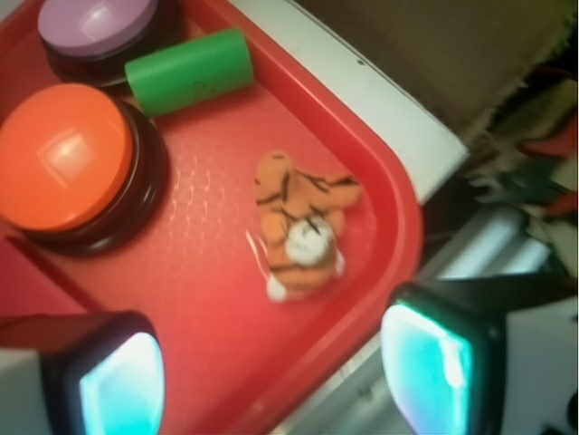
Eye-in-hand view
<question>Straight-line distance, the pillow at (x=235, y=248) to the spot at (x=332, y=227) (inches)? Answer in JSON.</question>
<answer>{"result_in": null}</answer>
<question>i need the depth for the spot at (x=25, y=308)
Report lengths in inches. Answer in JSON.</question>
<answer>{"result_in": 5.1}</answer>
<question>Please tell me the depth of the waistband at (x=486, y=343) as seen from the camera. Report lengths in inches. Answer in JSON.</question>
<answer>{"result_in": null}</answer>
<question>How far into the scene is the spot at (x=437, y=179), counting from the camera (inches)? Answer in JSON.</question>
<answer>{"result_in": 6.2}</answer>
<question>In this photo, does the pink button lie less than 3 inches from the point the shot was taken from? Answer in JSON.</question>
<answer>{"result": false}</answer>
<question>Depth estimate for the red tray at (x=216, y=299), please. Report lengths in inches. Answer in JSON.</question>
<answer>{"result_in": 5.6}</answer>
